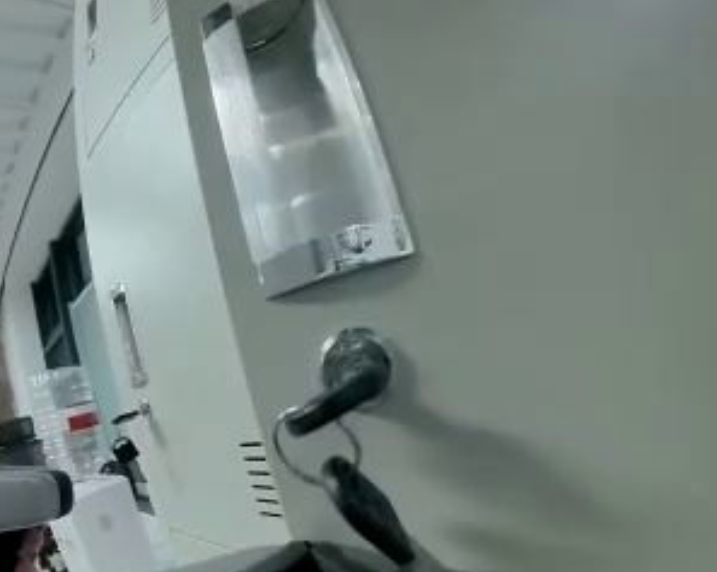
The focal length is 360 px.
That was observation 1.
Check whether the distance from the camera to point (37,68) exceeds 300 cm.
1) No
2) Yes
1)
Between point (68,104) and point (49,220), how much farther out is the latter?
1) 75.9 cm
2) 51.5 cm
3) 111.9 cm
1)
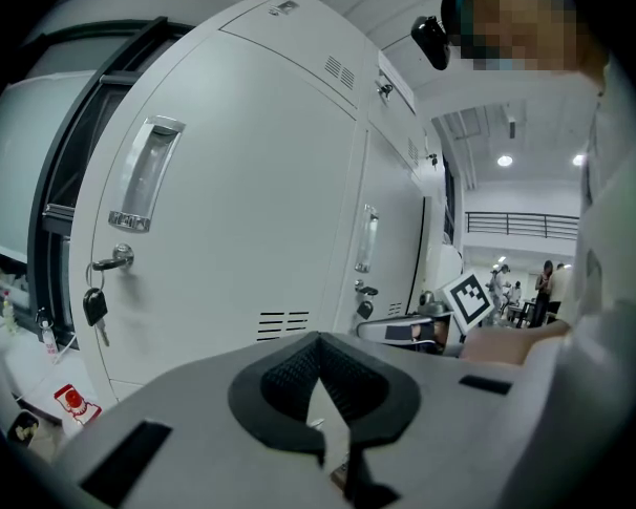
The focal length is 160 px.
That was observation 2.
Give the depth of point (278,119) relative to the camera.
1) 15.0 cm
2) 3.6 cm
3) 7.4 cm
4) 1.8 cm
1)
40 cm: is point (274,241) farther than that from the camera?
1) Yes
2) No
2)
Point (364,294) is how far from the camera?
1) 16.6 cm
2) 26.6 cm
2)
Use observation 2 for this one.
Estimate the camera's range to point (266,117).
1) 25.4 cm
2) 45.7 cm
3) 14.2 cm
3)
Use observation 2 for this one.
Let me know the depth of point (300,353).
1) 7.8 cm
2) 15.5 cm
1)
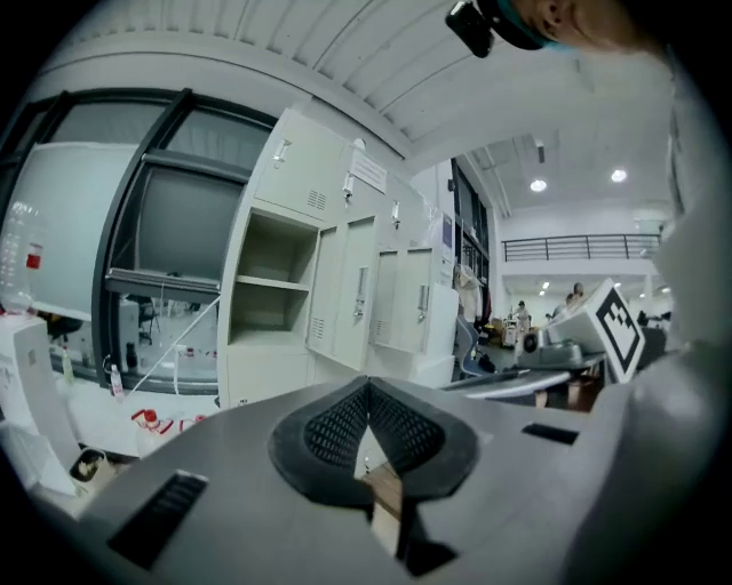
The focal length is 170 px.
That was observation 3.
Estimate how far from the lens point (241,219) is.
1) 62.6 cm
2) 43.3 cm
2)
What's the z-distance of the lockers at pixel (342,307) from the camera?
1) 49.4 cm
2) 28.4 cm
1)
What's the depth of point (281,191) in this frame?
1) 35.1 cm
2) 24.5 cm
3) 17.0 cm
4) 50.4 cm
4)
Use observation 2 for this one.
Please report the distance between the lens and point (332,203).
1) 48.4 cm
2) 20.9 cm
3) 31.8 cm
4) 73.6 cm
2)
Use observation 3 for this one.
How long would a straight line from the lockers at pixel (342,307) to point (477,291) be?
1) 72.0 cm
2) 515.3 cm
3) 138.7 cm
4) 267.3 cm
4)
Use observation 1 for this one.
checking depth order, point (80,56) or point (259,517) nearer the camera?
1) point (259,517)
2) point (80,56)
1)
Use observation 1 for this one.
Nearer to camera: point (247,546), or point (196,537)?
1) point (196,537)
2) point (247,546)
2)
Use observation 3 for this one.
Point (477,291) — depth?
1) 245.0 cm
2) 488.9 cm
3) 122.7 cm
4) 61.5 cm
1)
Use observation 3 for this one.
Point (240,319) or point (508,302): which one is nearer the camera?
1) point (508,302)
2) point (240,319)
2)
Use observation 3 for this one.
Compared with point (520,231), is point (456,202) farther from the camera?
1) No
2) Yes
1)
